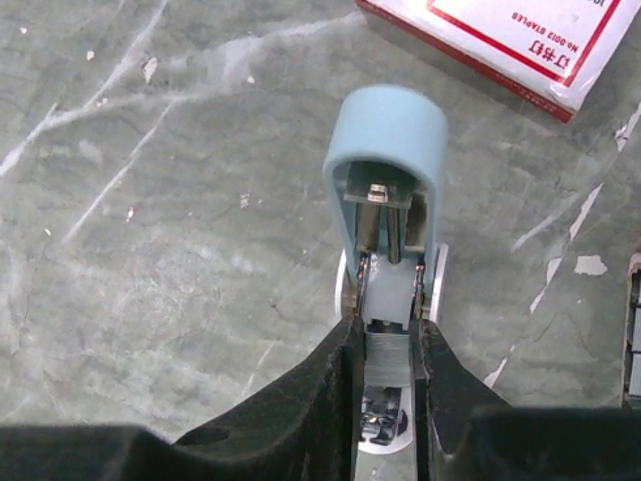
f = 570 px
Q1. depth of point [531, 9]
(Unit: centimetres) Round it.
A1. 14 centimetres.

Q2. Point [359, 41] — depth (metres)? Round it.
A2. 0.17 metres.

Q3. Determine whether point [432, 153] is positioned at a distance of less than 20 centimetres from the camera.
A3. Yep.

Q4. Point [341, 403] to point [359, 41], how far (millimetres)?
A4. 109 millimetres.

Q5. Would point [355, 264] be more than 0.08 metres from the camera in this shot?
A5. Yep.

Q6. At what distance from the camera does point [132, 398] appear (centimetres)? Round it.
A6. 20 centimetres.

